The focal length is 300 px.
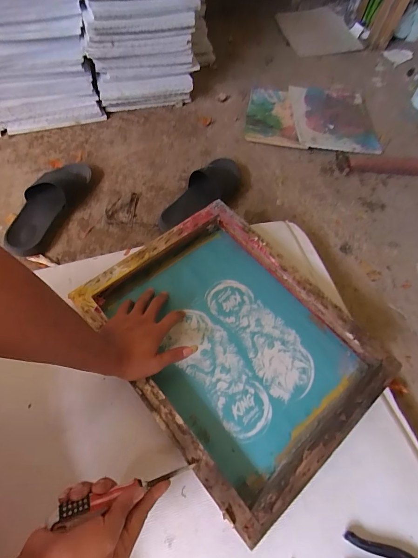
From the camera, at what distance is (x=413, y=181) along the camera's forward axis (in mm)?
812

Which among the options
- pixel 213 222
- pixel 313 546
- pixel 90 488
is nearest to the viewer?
pixel 90 488

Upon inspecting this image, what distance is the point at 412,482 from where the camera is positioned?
44.4cm

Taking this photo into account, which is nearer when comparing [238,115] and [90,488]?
[90,488]

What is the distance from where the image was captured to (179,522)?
41.9 cm

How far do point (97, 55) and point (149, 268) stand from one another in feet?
1.945

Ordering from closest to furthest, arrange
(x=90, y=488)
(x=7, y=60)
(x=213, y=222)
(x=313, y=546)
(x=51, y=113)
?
1. (x=90, y=488)
2. (x=313, y=546)
3. (x=213, y=222)
4. (x=7, y=60)
5. (x=51, y=113)

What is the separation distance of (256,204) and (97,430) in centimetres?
59.5

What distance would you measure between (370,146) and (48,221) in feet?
2.869

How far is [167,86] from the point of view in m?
0.882

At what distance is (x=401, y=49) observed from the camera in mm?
1080

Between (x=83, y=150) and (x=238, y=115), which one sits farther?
(x=238, y=115)

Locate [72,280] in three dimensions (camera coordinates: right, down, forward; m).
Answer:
(-0.272, 0.002, 0.606)

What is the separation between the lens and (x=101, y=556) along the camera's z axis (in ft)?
1.008

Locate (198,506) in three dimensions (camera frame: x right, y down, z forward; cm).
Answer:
(-1.5, 32.0, 42.8)

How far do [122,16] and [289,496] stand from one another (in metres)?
0.985

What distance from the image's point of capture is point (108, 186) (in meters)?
0.778

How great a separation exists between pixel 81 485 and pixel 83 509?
0.091 ft

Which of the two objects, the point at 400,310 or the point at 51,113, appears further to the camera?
the point at 51,113

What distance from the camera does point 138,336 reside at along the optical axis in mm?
471

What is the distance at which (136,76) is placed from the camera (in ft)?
2.719

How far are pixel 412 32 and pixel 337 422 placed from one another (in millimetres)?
1361

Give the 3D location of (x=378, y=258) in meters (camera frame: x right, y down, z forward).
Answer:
(0.395, -0.048, 0.712)
